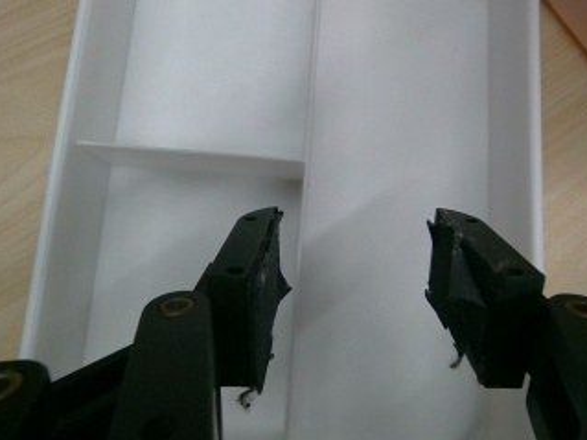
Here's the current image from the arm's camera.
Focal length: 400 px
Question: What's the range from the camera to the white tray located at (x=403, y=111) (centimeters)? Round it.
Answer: 16 centimetres

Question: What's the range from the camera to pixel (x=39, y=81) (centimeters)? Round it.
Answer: 17 centimetres

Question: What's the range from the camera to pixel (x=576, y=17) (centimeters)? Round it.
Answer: 16 centimetres

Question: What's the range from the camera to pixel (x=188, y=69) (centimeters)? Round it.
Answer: 17 centimetres

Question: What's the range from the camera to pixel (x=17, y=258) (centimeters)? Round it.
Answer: 16 centimetres

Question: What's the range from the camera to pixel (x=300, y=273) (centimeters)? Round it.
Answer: 15 centimetres

